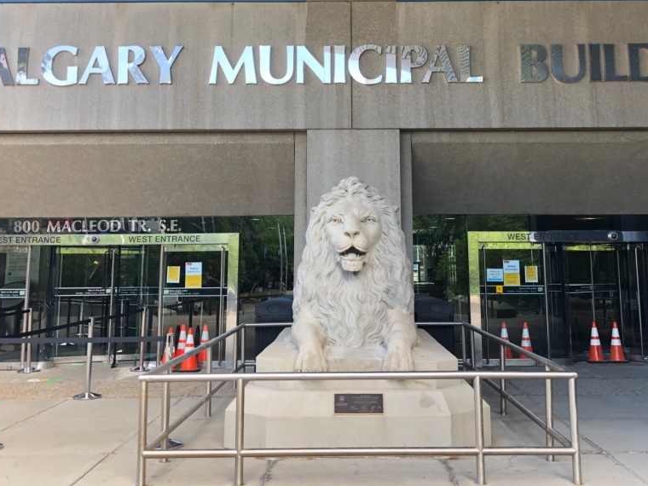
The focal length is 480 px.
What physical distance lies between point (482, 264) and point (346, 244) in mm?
4918

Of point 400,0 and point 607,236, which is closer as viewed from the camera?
point 400,0

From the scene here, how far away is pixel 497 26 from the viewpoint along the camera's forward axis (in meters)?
6.51

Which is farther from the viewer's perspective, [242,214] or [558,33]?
[242,214]

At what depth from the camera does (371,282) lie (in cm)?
457

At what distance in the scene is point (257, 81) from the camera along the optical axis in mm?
6598

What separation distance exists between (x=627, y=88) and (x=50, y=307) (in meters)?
9.98

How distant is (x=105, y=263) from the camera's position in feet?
29.1

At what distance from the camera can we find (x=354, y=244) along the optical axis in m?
4.37

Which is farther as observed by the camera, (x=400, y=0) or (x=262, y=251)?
(x=262, y=251)

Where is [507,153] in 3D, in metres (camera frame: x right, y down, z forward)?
(2.68, -1.31, 6.74)

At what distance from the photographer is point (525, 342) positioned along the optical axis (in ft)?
26.7

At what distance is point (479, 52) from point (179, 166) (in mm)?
4632

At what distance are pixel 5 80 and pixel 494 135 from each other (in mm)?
6800

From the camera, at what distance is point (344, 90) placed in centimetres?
649

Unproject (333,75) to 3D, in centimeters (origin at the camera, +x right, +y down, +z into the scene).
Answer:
(14, -229, 650)

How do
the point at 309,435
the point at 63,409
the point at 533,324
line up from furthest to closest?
the point at 533,324 > the point at 63,409 > the point at 309,435

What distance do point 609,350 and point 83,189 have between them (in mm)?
9391

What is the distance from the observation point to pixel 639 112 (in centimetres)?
627

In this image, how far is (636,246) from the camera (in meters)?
8.13

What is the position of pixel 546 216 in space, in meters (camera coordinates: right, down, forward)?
(4.01, -0.48, 8.28)

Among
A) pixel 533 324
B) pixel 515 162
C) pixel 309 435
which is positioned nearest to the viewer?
pixel 309 435

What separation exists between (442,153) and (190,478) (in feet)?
17.0
